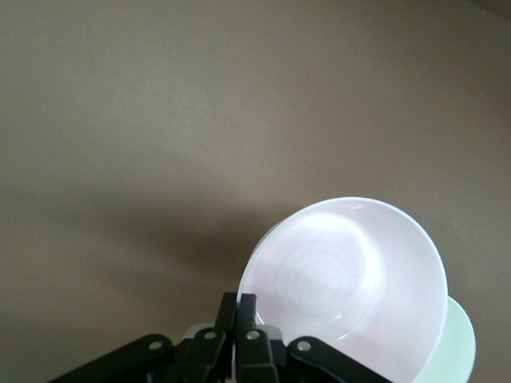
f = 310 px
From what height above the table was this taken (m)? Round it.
The camera is at 0.27 m.
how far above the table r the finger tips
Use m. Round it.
The drop is 0.11 m.
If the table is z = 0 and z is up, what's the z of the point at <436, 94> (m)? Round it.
Its height is 0.00 m.
